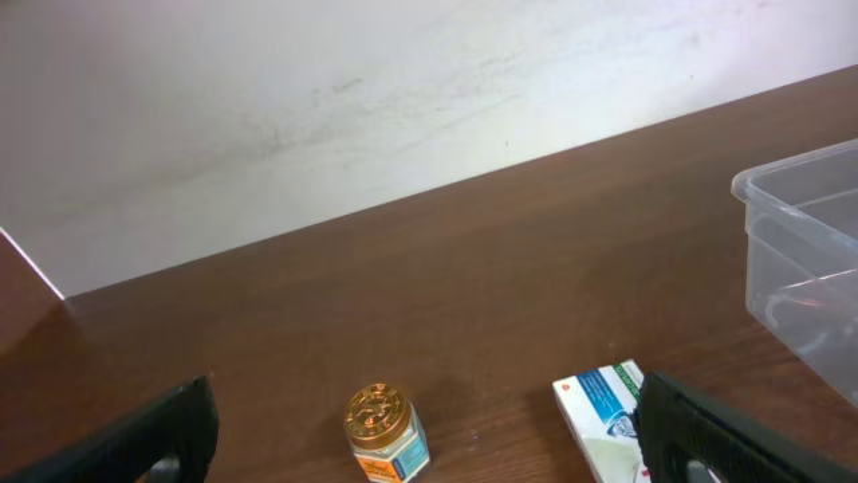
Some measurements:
Query: If you stood in front of the camera facing into its lens, which hand would be on the side of the container at (797, 192): right or left?
Result: left
Query: If you cut the picture in two and binned the half without the part of the container at (797, 192), which half, left or right, did you bin?
Result: left
